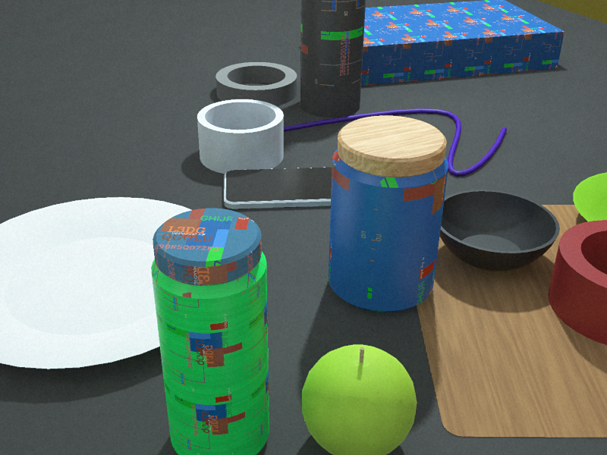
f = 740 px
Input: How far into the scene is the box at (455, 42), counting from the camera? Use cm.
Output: 101 cm
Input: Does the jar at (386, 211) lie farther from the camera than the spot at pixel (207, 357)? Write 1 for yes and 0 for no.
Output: 1
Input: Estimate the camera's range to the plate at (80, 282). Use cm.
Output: 61 cm
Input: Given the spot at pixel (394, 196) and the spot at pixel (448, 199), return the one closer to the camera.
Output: The spot at pixel (394, 196)
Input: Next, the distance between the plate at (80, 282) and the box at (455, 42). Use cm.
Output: 63 cm
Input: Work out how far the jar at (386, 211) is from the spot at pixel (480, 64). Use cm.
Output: 58 cm
